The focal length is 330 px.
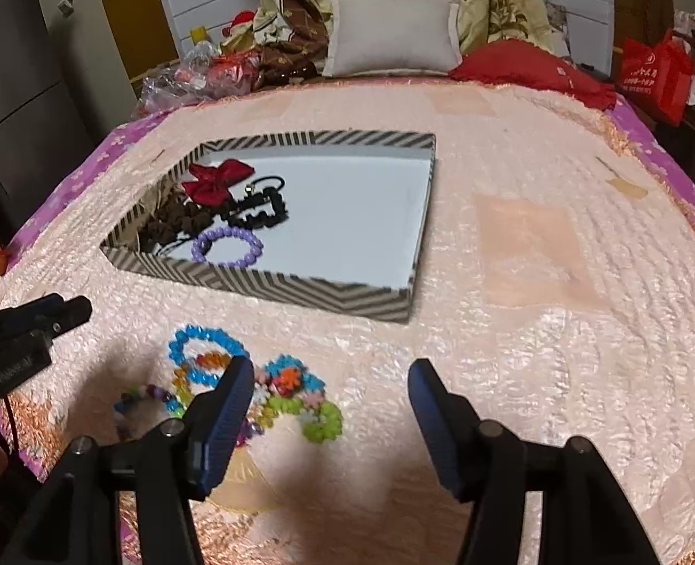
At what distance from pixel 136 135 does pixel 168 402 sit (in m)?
0.781

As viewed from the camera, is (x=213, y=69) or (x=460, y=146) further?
(x=213, y=69)

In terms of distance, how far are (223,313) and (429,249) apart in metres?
0.175

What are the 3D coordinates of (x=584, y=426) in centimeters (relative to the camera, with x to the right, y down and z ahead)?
(15.0, 8.9, 15.0)

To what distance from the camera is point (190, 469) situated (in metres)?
0.062

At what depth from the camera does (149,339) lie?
238mm

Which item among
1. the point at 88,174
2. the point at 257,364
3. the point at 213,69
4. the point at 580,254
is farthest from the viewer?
the point at 213,69

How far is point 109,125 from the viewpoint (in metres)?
1.286

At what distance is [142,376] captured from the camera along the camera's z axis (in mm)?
214

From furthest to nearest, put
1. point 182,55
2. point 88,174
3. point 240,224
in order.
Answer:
point 182,55 > point 88,174 > point 240,224

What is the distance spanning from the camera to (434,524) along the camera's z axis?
13.3 centimetres

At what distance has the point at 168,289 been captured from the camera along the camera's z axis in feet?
0.902

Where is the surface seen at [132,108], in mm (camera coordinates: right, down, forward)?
(-1081, -890, 1218)

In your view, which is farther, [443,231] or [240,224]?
[240,224]

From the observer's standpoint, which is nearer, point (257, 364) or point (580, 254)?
point (257, 364)

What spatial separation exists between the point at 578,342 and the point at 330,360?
0.583 feet

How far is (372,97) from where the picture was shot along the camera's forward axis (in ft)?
1.761

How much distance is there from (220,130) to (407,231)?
0.470 metres

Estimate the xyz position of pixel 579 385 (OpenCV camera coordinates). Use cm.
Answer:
(15.4, 6.7, 16.8)

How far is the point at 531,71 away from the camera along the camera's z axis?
505 millimetres

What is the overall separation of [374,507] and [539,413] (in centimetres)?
11.1

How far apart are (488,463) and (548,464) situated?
0.020 meters

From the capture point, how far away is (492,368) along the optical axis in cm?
18.9
